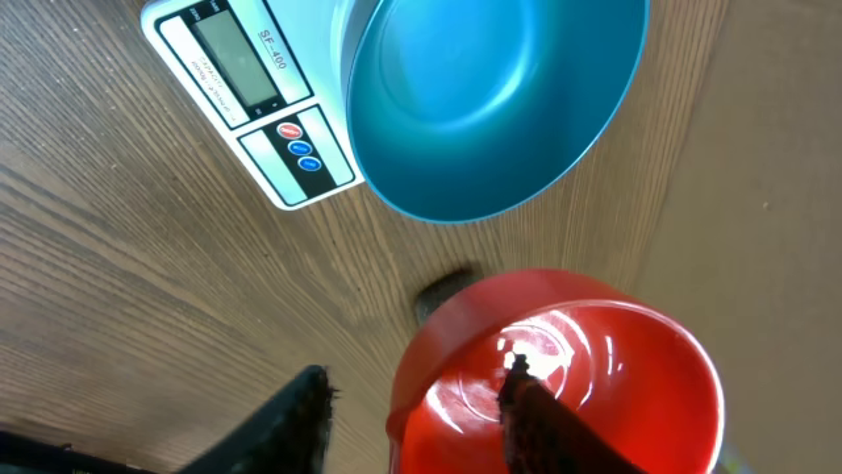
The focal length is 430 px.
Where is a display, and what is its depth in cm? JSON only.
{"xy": [217, 30], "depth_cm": 21.8}
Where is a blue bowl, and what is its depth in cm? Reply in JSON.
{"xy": [492, 78], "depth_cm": 28.2}
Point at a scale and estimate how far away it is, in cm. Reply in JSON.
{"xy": [255, 53], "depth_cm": 23.1}
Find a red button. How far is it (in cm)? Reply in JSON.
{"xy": [291, 131], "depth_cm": 27.0}
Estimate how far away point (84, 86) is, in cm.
22.5
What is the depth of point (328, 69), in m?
0.250
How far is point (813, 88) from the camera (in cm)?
35.9
